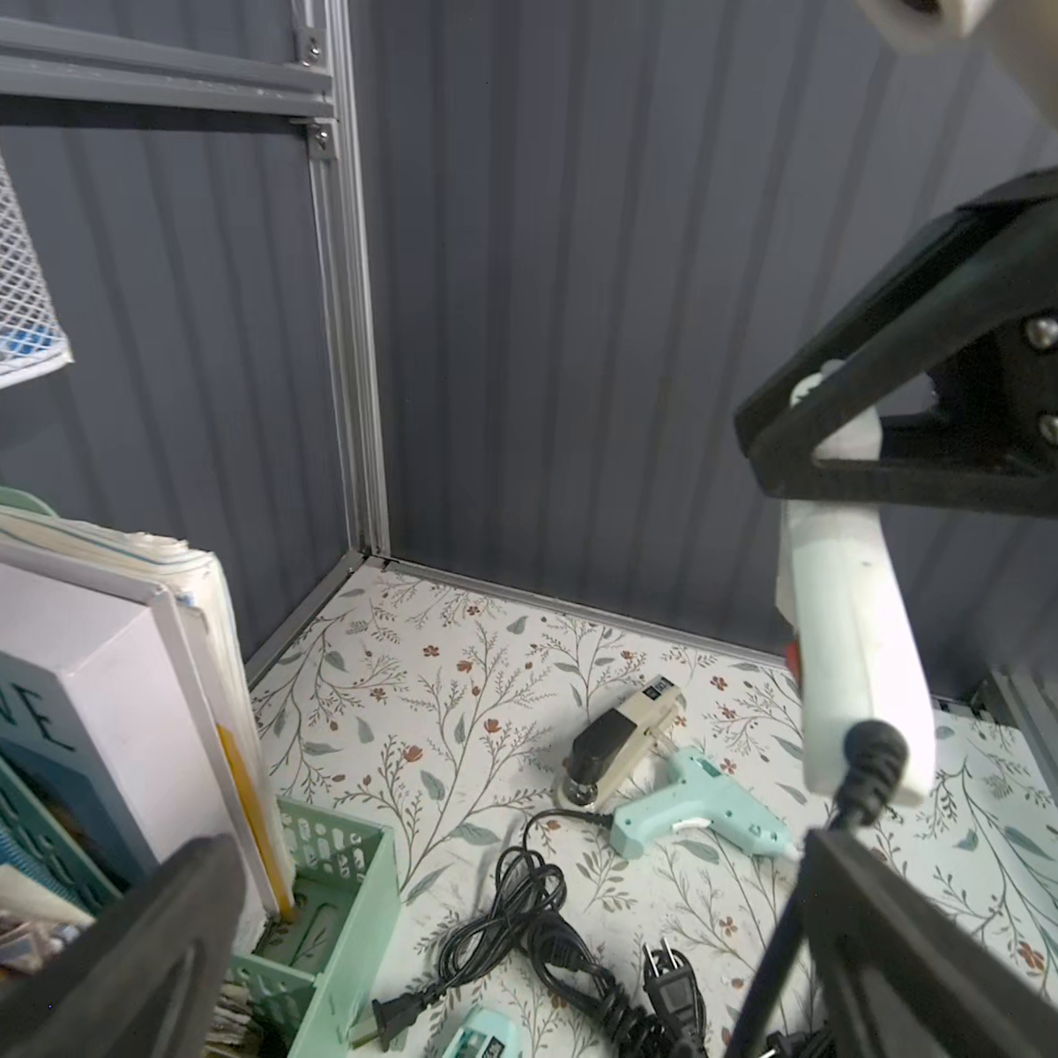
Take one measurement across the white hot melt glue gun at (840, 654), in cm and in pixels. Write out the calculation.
Physical size ≈ 2.5 cm
Opposite edges: (799, 661), (915, 643)
Size in pixels = √((915 - 799)² + (661 - 643)²) = 117 px
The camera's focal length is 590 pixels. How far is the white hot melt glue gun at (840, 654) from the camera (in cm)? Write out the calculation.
Depth = focal length × physical size / size in pixels = 590 × 2.5 / 117 = 12.6 cm
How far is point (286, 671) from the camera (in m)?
0.57
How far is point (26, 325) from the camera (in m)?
0.23
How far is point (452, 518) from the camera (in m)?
0.75
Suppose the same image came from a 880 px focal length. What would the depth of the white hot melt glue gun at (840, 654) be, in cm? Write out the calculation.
Depth = focal length × physical size / size in pixels = 880 × 2.5 / 117 = 18.8 cm
